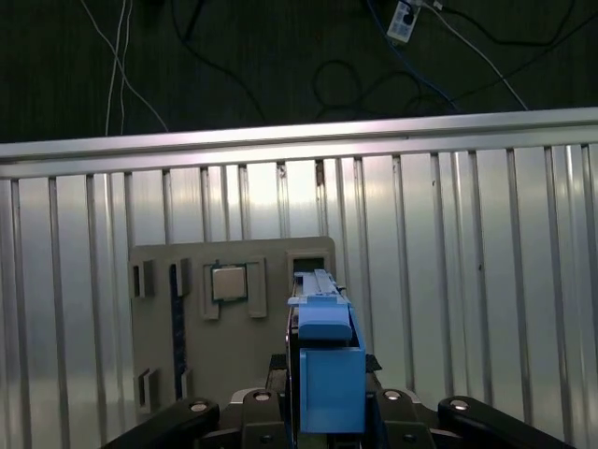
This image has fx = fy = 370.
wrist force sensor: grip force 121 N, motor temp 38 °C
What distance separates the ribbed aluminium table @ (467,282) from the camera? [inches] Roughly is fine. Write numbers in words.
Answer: Fifteen inches.
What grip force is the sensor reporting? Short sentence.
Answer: The grip force is 121 N.
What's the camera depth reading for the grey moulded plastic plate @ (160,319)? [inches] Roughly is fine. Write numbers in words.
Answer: Fifteen inches.
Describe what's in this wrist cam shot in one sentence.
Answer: A gripper with blue parts at its tip is over a grey plate holding a small square chip on a ribbed metal surface, with loose cables on the dark floor beyond.
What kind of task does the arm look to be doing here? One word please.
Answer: Assembly
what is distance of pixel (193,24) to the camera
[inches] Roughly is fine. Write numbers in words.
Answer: Forty-nine inches.
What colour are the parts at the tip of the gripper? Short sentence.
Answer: The parts at the gripper tip are light blue.
